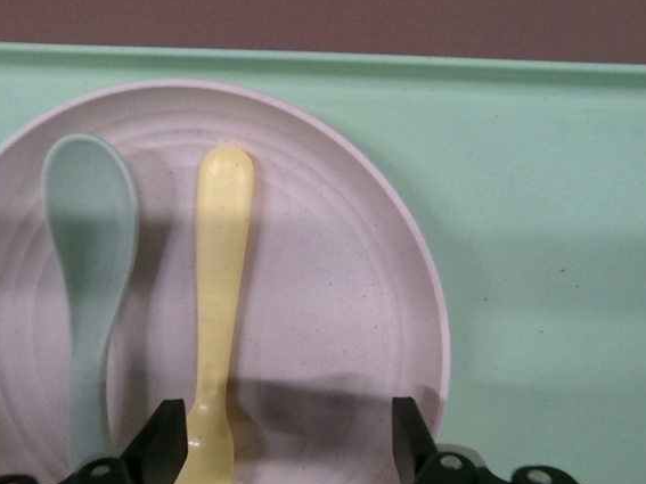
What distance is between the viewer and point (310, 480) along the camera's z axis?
7.06 inches

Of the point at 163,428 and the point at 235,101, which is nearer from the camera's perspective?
the point at 163,428

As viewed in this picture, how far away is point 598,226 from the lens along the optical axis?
0.571ft

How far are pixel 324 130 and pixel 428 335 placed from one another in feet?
0.275

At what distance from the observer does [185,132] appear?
170 millimetres

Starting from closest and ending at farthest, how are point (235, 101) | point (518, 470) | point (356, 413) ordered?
1. point (518, 470)
2. point (235, 101)
3. point (356, 413)

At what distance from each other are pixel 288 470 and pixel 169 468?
0.203 feet

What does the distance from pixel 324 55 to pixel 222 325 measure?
0.372 feet

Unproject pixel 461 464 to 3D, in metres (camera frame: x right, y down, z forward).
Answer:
(0.034, 0.055, 0.107)

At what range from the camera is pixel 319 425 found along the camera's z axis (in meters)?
0.179

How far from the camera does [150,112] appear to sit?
164 mm

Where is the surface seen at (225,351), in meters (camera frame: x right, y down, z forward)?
(-0.039, 0.044, 0.174)

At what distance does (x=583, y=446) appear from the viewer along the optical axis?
177 mm

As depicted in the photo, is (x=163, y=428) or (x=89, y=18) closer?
(x=163, y=428)

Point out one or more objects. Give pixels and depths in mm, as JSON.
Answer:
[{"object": "spoon", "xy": [90, 242], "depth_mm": 164}]

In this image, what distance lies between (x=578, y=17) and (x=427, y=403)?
0.530ft

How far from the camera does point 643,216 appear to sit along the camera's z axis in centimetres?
17.3

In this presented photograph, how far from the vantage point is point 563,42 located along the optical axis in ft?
0.575
